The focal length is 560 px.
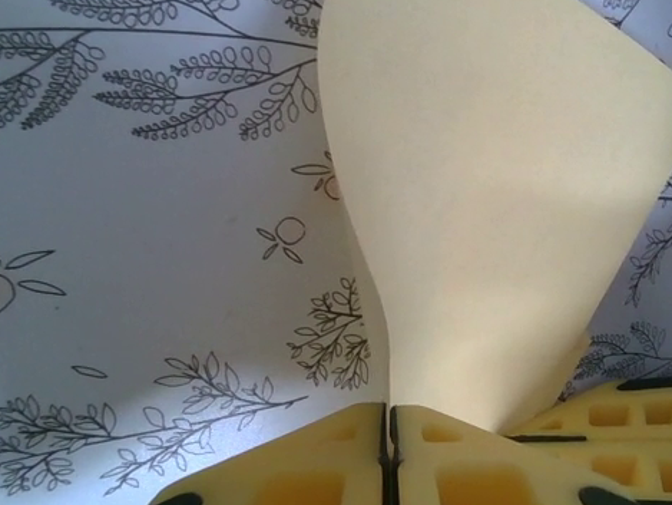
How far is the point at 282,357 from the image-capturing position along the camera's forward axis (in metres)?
0.117

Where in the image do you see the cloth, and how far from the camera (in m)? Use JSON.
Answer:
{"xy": [102, 240], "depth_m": 0.100}

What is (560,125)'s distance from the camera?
4.84 inches

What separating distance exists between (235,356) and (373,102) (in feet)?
0.187

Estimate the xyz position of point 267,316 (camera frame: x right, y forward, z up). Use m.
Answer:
(-0.014, 0.114, -0.013)

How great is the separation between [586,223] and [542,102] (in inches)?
1.28

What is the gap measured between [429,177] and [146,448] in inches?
3.00

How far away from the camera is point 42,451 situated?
0.103m

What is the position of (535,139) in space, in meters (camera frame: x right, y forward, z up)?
(0.045, 0.121, 0.025)

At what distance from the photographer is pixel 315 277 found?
11.6 cm

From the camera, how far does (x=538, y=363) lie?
13.8 centimetres

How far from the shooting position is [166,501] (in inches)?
2.57

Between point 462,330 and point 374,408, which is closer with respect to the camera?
point 374,408

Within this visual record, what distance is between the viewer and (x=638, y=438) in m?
0.126

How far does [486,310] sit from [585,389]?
52 mm

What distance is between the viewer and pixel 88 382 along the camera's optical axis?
104 millimetres

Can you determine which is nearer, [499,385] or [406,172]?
[406,172]
